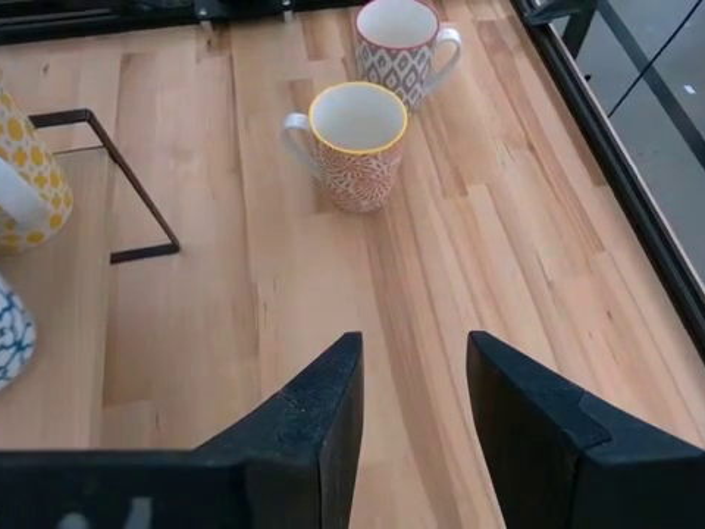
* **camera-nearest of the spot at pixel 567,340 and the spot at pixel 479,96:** The spot at pixel 567,340.
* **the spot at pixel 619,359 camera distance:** 41.8 centimeters.
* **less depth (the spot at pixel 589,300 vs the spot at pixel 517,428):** The spot at pixel 517,428.
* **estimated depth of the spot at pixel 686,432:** 38.7 centimeters.
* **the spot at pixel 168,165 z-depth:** 53.2 centimeters.
